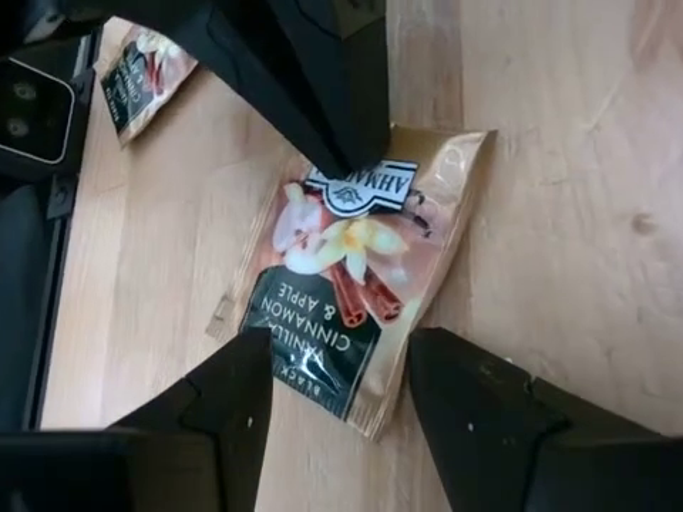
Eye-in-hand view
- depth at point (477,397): 0.077 m
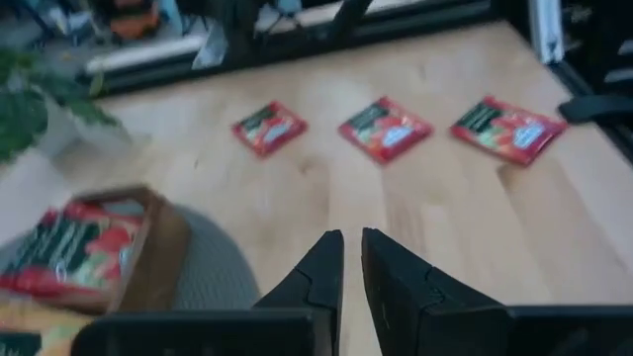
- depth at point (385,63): 0.409 m
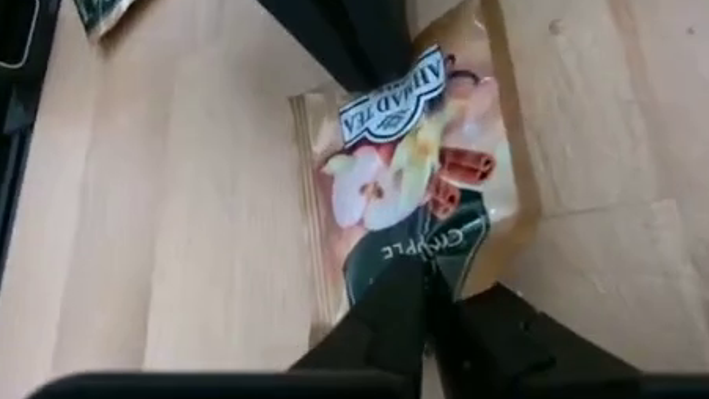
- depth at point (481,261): 0.086 m
